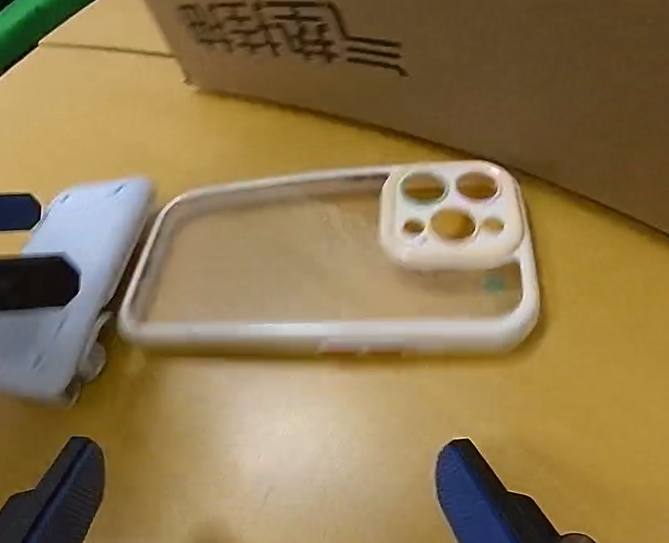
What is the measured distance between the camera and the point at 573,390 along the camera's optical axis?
127 millimetres

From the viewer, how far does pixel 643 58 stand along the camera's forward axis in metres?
0.105

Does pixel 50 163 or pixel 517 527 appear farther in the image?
pixel 50 163

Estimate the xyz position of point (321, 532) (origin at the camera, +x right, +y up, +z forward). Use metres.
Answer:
(-0.002, -0.072, 0.121)

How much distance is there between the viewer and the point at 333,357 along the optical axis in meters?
0.155

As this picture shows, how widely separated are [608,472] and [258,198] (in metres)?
0.167

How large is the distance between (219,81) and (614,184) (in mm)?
211

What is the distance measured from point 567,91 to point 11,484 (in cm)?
24.5

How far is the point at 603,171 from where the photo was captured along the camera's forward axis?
0.489 feet

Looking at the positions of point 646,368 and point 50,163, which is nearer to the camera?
point 646,368

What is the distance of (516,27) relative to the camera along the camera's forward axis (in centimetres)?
12.9

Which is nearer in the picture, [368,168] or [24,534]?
[24,534]

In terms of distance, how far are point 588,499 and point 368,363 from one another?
0.079 meters

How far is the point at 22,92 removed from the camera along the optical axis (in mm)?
402

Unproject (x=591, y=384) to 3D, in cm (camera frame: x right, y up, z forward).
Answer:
(7.7, -3.1, 12.6)

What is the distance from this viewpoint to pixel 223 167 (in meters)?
0.226

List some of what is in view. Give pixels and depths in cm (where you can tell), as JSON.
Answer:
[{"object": "table", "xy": [277, 437], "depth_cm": 14.2}, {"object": "cardboard box", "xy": [558, 77], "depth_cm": 13.3}, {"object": "clear phone case", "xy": [333, 269]}]

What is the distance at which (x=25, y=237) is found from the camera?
0.239 metres
